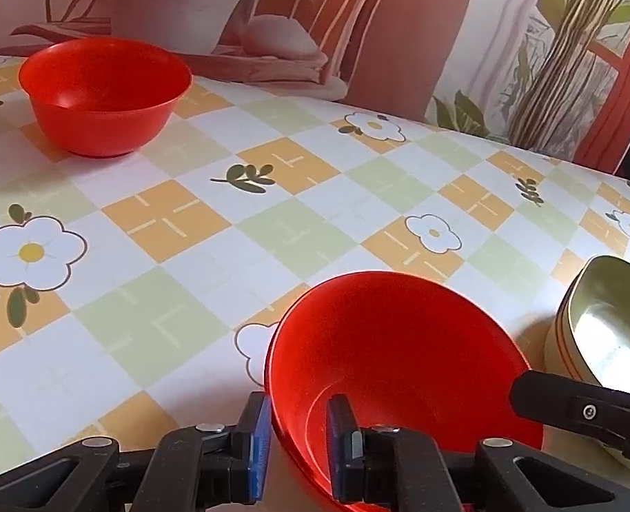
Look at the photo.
The distance between the camera and the spot at x=214, y=215 comes out to 30.8 centimeters.
The spot at x=617, y=65 appears at a camera distance of 63.2 centimeters.
Relative to the camera, the spot at x=149, y=429 sits at a depth of 20.2 centimeters.
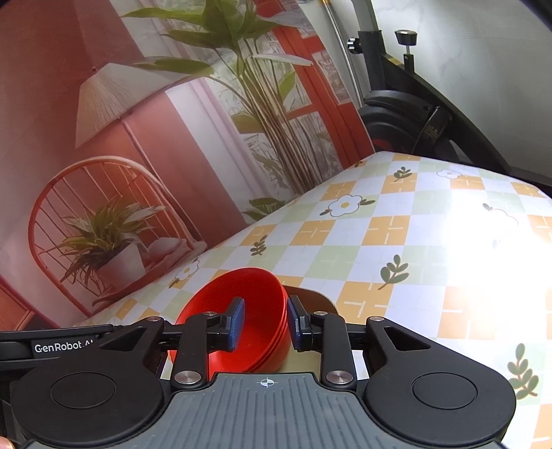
The distance between the camera and the spot at x=376, y=274 comes out to 25.7 centimeters.
The spot at x=368, y=146 appears at a camera distance of 60.8 centimeters.
Relative to the camera, the spot at x=269, y=45 sits at a depth of 46.3 centimeters.
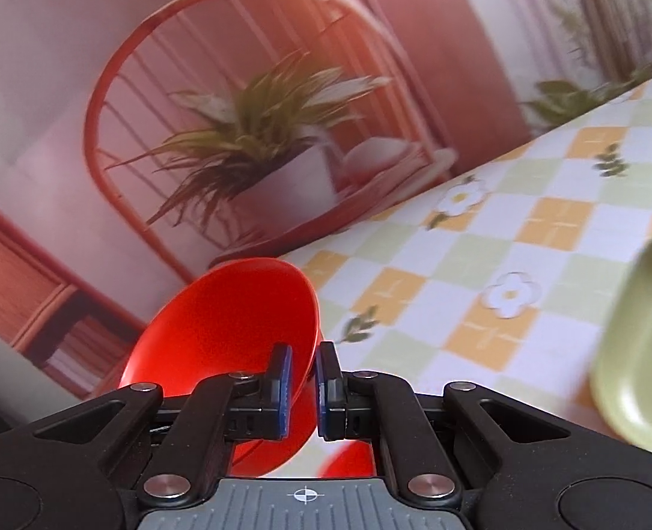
The distance between the camera and the spot at x=547, y=210 comes out to 35.4 centimeters.
The spot at x=627, y=190 appears at a camera distance of 31.0 centimeters.
Relative to the camera, the spot at x=514, y=300 sits at a depth of 31.7 centimeters.
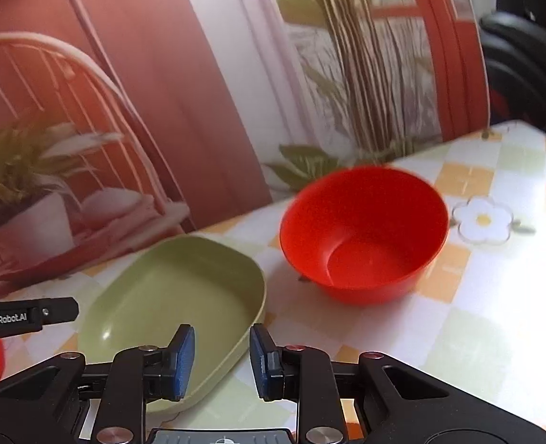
The distance between the camera and the spot at x=177, y=304 comes out to 28.8 centimeters.
The spot at x=410, y=361 appears at a camera distance of 20.1 centimeters.
Relative to the camera, the spot at x=356, y=54 sits at a depth of 41.6 centimeters.
